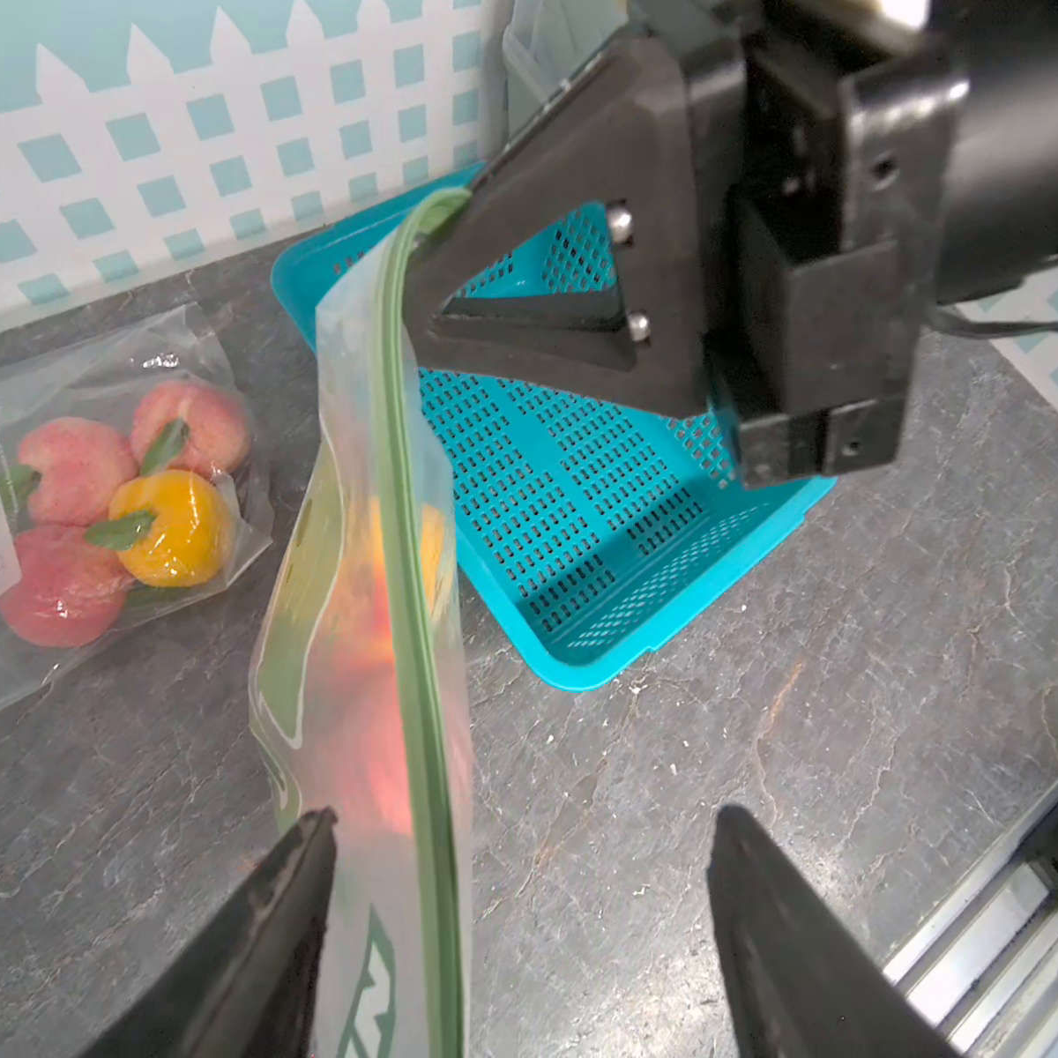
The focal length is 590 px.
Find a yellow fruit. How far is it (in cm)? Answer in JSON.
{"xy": [186, 545], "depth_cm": 37.0}
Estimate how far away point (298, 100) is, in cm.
51.7
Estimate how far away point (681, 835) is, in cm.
39.7
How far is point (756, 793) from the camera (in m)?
0.413
